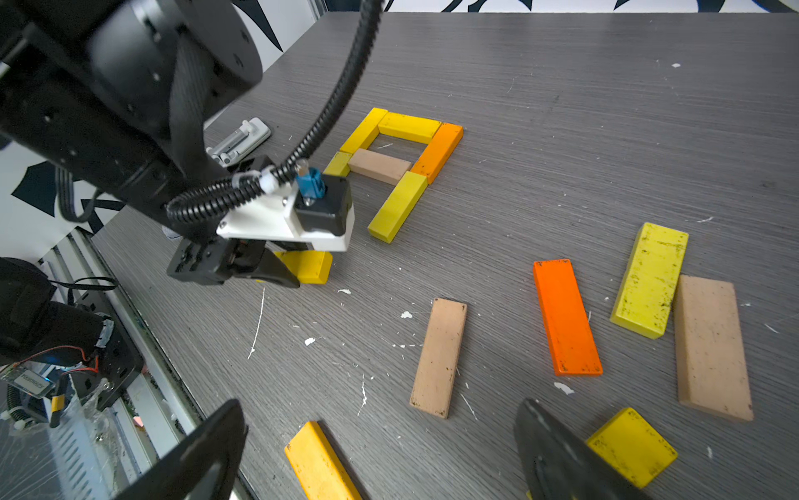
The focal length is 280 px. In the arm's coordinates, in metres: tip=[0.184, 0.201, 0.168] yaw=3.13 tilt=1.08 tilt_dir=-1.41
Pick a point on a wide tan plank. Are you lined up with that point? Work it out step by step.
Wide tan plank: at (711, 346)
Where the gripper would land, going straight down: (448, 435)
Error right in the image ≈ 0.184 m
Error up in the image ≈ 0.047 m
Image right, in the arm's axes = (cos(yaw), sin(yaw)) = (cos(3.13), sin(3.13)) = (-1.000, 0.012)
Image up, in the arm's axes = (-sin(yaw), cos(yaw)) = (-0.012, -1.000)
Move = error right × image right + error up × image up = 0.184 × (-1.000, 0.012) + 0.047 × (-0.012, -1.000) = (-0.185, -0.045) m
Goal = tip + move = (0.184, 0.201) + (-0.185, -0.045) = (-0.001, 0.156) m
Length of the move = √((-0.185)² + (-0.045)²) = 0.190 m
Lined up (within 0.02 m)? 0.190 ≥ 0.02, so no
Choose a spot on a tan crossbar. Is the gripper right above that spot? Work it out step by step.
Tan crossbar: at (379, 165)
Where the gripper would land, going straight down: (448, 435)
Error right in the image ≈ -0.055 m
Error up in the image ≈ 0.283 m
Image right, in the arm's axes = (cos(yaw), sin(yaw)) = (cos(3.13), sin(3.13)) = (-1.000, 0.012)
Image up, in the arm's axes = (-sin(yaw), cos(yaw)) = (-0.012, -1.000)
Move = error right × image right + error up × image up = -0.055 × (-1.000, 0.012) + 0.283 × (-0.012, -1.000) = (0.052, -0.284) m
Goal = tip + move = (0.184, 0.201) + (0.052, -0.284) = (0.236, -0.083) m
Length of the move = √(0.052² + (-0.284)²) = 0.289 m
Lined up (within 0.02 m)? 0.289 ≥ 0.02, so no
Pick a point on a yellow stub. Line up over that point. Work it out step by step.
Yellow stub: at (338, 163)
Where the gripper would land, going straight down: (448, 435)
Error right in the image ≈ -0.117 m
Error up in the image ≈ 0.305 m
Image right, in the arm's axes = (cos(yaw), sin(yaw)) = (cos(3.13), sin(3.13)) = (-1.000, 0.012)
Image up, in the arm's axes = (-sin(yaw), cos(yaw)) = (-0.012, -1.000)
Move = error right × image right + error up × image up = -0.117 × (-1.000, 0.012) + 0.305 × (-0.012, -1.000) = (0.113, -0.306) m
Goal = tip + move = (0.184, 0.201) + (0.113, -0.306) = (0.297, -0.105) m
Length of the move = √(0.113² + (-0.306)²) = 0.326 m
Lined up to begin with (within 0.02 m)? 0.326 ≥ 0.02, so no
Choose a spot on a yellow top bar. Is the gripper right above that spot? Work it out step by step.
Yellow top bar: at (408, 126)
Where the gripper would land, going straight down: (448, 435)
Error right in the image ≈ -0.013 m
Error up in the image ≈ 0.341 m
Image right, in the arm's axes = (cos(yaw), sin(yaw)) = (cos(3.13), sin(3.13)) = (-1.000, 0.012)
Image up, in the arm's axes = (-sin(yaw), cos(yaw)) = (-0.012, -1.000)
Move = error right × image right + error up × image up = -0.013 × (-1.000, 0.012) + 0.341 × (-0.012, -1.000) = (0.009, -0.341) m
Goal = tip + move = (0.184, 0.201) + (0.009, -0.341) = (0.193, -0.140) m
Length of the move = √(0.009² + (-0.341)²) = 0.341 m
Lined up (within 0.02 m)? 0.341 ≥ 0.02, so no
